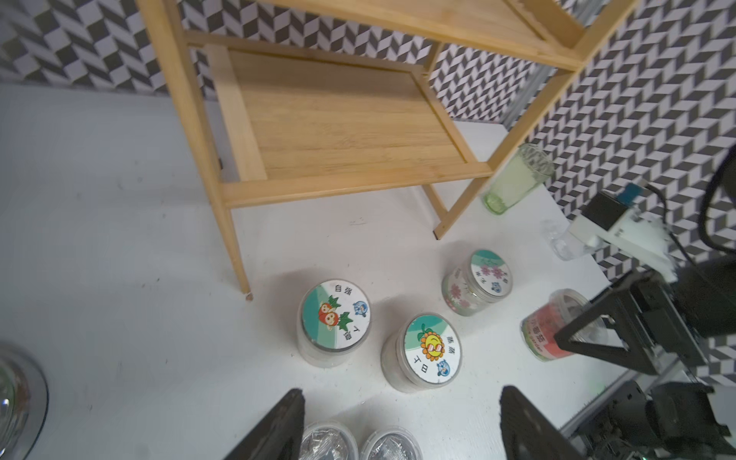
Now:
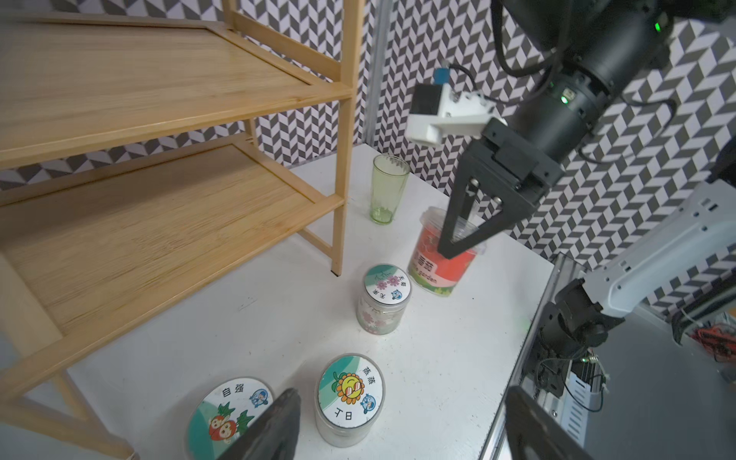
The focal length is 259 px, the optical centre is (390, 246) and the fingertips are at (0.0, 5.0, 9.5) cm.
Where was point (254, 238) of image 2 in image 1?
[411, 170]
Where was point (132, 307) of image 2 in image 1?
[315, 181]
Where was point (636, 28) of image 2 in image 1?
out of view
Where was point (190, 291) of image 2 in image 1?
[355, 191]
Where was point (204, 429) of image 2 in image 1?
[316, 308]
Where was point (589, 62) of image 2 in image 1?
out of view
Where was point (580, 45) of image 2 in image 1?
out of view
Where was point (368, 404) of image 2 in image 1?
[443, 369]
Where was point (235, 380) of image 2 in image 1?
[346, 282]
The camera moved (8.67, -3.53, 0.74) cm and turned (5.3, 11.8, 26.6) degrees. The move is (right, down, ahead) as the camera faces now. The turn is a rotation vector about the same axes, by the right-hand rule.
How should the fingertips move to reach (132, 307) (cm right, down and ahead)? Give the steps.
Same point in image 1: (315, 181)
Lens distortion: small
Without the rotation = (315, 181) rotated by (-5.3, -11.8, -26.6) degrees = (238, 257)
Shift in x = 238 − 132 = 106 px
Pixels from centre = 238 − 390 = -152 px
Depth = (focal length × move right − pixels from centre × move ahead) ÷ shift = (259 × 8.67 − (-152) × 0.74) ÷ 106 = (2245.53 − (-112.48)) ÷ 106 = 2358.01 ÷ 106 = 22.2 cm
Right of the camera ≈ -22.3 cm
Down from the camera ≈ 4.9 cm
Offset = (right, down, depth) − fingertips = (-22.3, 4.9, 22.2) − (0.0, 5.0, 9.5) = (-22.3, -0.1, 12.7) cm
If I closed now, would that point be between the fingertips? no
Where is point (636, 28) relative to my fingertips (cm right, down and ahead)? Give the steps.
Same point in image 1: out of view, so can't triangulate
Estimated depth ≈ 16.3 cm
Right of the camera ≈ 15.4 cm
Down from the camera ≈ -13.1 cm
Offset = (right, down, depth) − fingertips = (15.4, -13.1, 16.3) − (0.0, 5.0, 9.5) = (15.4, -18.1, 6.8) cm
If I closed now, would that point be between the fingertips? no
